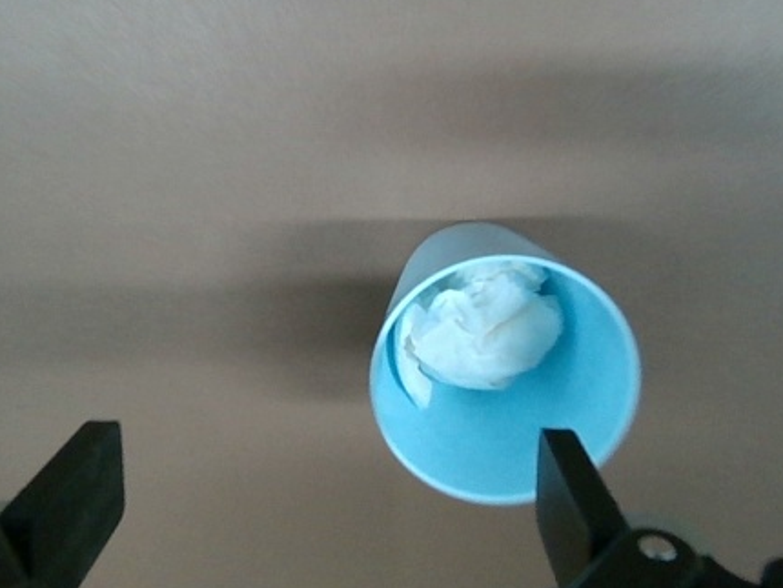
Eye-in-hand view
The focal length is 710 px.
Forward distance along the gripper's axis, fingertips to the cup at <485, 432>? Answer in cm. Use a full sentence.
=> The gripper's remaining advance to be level with the cup at <485, 432> is 8.2cm.
Is the gripper's aim off the cup at <485, 432> by no more than 3cm? (yes/no)
=> no
